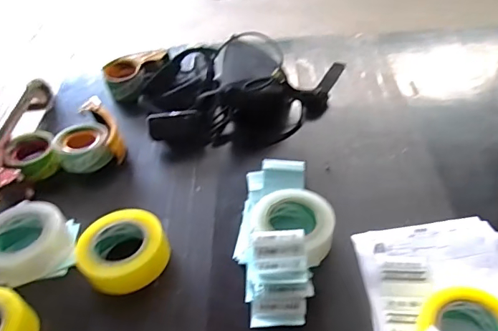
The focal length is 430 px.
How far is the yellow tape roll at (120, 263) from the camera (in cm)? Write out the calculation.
Endpoints: (74, 251), (171, 251)
Physical span ≈ 14.2 cm
Span in pixels = 171 - 74 = 97 px
Depth = focal length · physical span / span in pixels = 430 · 14.2 / 97 = 62.9 cm
